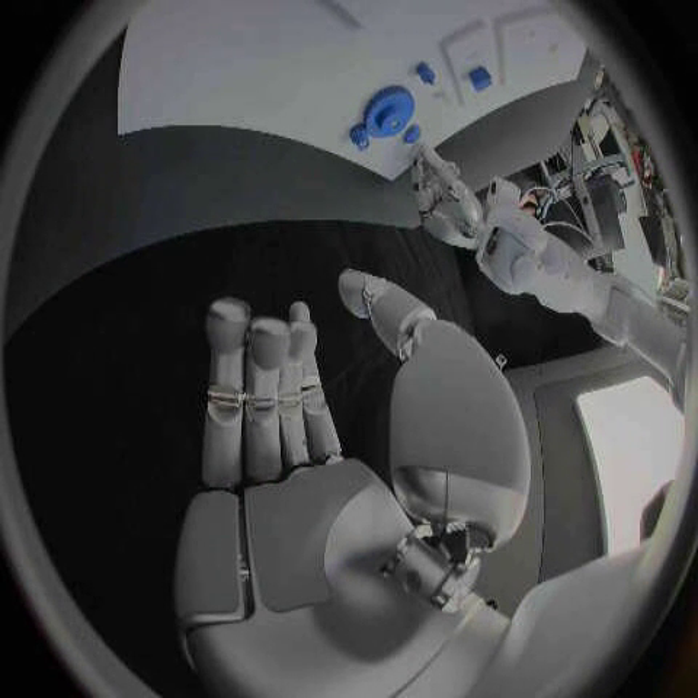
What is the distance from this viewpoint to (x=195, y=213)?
7.00 inches

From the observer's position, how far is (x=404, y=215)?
0.57 metres

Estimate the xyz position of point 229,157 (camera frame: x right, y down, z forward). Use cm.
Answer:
(-11.6, -15.4, 14.2)

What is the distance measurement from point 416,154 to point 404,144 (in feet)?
0.15

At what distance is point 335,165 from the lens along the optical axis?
0.23 m

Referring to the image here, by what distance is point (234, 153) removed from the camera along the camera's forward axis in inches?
5.54

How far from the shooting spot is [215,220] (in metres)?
0.21

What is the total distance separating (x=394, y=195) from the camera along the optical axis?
404mm

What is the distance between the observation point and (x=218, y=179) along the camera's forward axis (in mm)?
158

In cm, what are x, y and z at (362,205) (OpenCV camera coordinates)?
(4.4, -25.5, 39.4)

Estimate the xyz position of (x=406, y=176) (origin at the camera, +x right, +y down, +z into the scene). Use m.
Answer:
(0.129, -0.281, 0.331)

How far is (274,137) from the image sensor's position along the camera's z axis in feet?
0.49

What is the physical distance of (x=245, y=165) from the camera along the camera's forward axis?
0.531ft

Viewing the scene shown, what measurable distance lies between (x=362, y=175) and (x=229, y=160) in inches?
8.58
